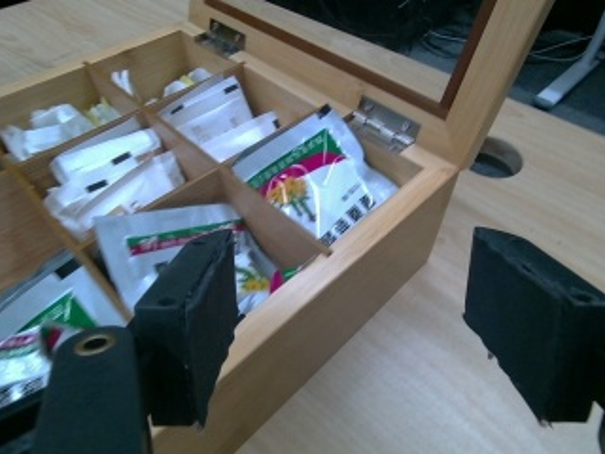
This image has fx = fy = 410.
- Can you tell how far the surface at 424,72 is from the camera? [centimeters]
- 38.2 centimeters.
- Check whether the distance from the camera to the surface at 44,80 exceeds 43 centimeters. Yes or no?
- No.
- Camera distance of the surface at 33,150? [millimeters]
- 224 millimeters.
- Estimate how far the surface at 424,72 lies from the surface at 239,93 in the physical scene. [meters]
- 0.209 meters.
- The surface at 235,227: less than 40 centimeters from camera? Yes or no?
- Yes.
